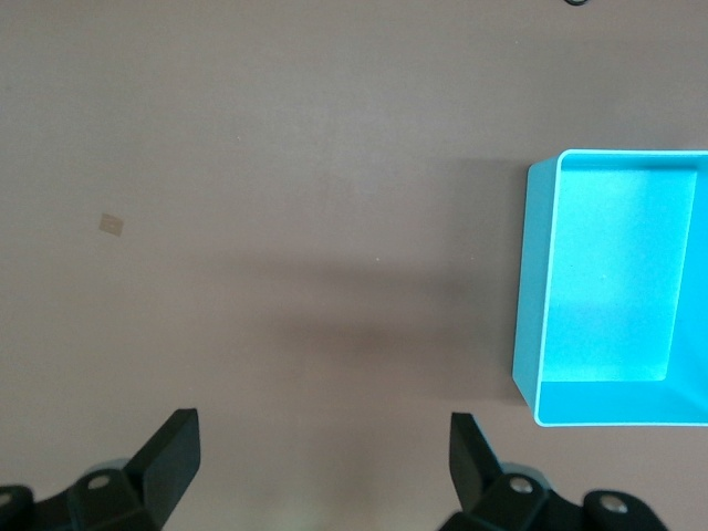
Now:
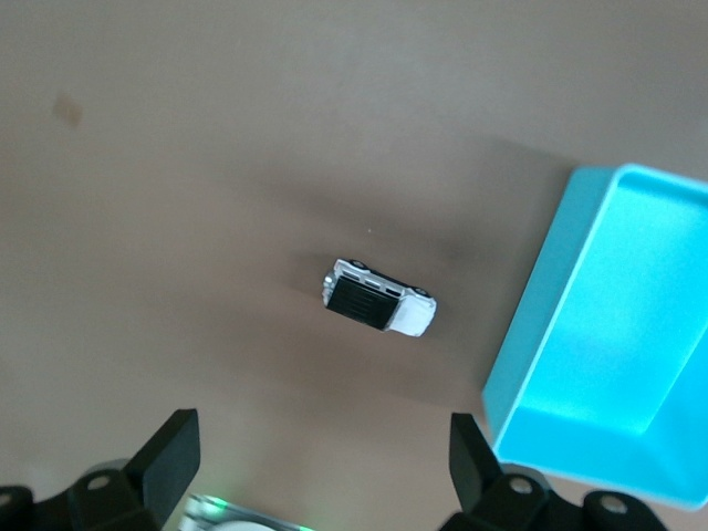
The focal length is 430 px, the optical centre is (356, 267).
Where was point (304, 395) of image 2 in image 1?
[356, 420]
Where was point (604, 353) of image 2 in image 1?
[605, 313]
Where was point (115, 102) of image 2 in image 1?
[148, 208]
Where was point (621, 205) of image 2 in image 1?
[574, 185]
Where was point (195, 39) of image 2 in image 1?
[203, 144]
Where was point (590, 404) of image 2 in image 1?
[608, 363]
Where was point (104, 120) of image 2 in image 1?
[141, 224]
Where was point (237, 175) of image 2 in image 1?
[257, 241]
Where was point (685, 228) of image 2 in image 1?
[634, 191]
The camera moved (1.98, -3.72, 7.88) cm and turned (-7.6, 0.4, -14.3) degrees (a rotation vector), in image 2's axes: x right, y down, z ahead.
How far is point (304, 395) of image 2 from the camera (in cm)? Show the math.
Match in image 1: (356, 420)
Lens distortion: small
With the camera's turn undone = (356, 420) rotated by (7.6, -0.4, 14.3) degrees = (324, 354)
Disparity in y = 354 − 395 = -41 px
Pixels from centre = 354 − 267 = 87 px
Depth = (focal length × move down − pixels from centre × move ahead) / disparity = (430 × (-3.72) − 87 × 7.88) / (-41) = (-1599.6 − 685.56) / (-41) = -2285.16 / (-41) = 55.7 cm
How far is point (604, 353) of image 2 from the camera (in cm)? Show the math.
Match in image 1: (605, 313)
Lens distortion: small
With the camera's turn undone = (605, 313) rotated by (7.6, -0.4, 14.3) degrees = (586, 315)
Disparity in y = 315 − 353 = -38 px
Pixels from centre = 315 − 267 = 48 px
Depth = (focal length × move down − pixels from centre × move ahead) / disparity = (430 × (-3.72) − 48 × 7.88) / (-38) = (-1599.6 − 378.24) / (-38) = -1977.84 / (-38) = 52.0 cm
